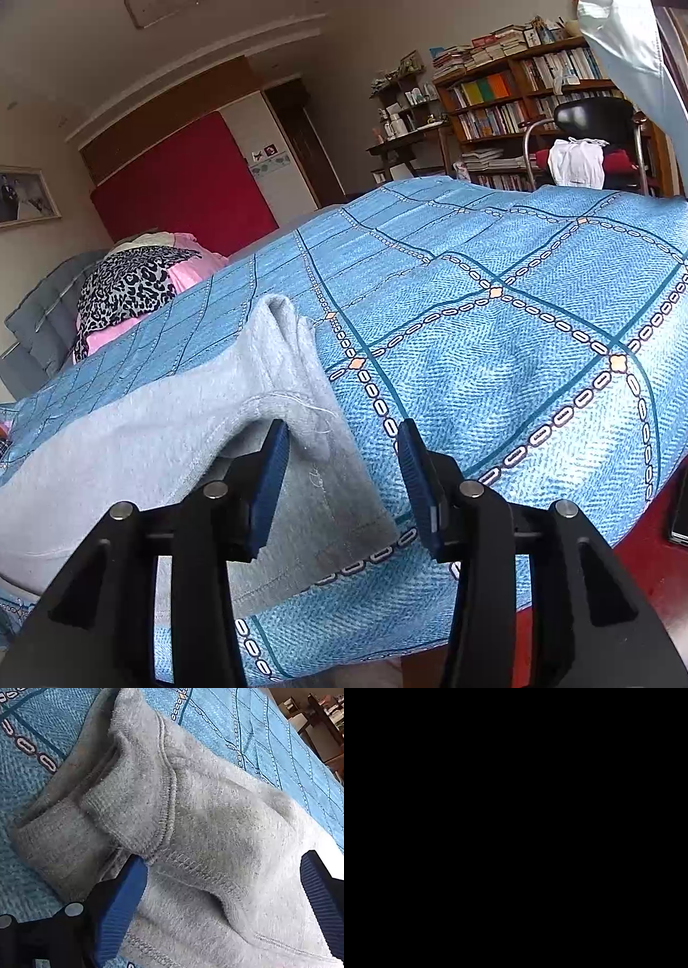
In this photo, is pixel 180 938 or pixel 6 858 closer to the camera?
pixel 6 858

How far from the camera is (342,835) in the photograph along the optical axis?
67.8 centimetres

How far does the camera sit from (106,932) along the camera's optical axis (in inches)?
3.12

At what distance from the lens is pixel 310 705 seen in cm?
303.5

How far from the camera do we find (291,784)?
1.815 ft

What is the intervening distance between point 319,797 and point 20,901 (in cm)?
81.6

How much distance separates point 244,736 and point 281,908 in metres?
0.358

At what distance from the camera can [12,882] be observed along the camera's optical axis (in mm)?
101

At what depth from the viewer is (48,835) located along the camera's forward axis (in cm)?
10.6

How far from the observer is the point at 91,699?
198mm

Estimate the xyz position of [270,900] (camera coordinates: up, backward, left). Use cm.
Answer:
(-6.5, -21.7, -8.3)

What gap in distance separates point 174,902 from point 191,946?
28 millimetres

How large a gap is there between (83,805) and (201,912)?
9.7 cm

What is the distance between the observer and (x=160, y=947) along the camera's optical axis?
128mm

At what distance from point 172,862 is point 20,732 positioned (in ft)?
0.356

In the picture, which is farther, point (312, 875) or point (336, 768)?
point (336, 768)

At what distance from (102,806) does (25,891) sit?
5.4cm

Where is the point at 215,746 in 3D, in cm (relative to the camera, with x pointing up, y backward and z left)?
(11.0, -34.6, -5.7)

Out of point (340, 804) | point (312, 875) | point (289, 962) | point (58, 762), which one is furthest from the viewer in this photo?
point (340, 804)

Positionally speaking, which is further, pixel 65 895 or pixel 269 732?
pixel 269 732

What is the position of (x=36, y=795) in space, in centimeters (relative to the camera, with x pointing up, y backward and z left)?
(1.3, -12.2, 6.9)

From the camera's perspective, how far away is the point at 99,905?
0.085 m

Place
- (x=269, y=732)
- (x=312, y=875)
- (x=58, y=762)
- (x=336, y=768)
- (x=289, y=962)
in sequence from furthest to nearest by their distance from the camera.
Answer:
1. (x=336, y=768)
2. (x=269, y=732)
3. (x=289, y=962)
4. (x=58, y=762)
5. (x=312, y=875)
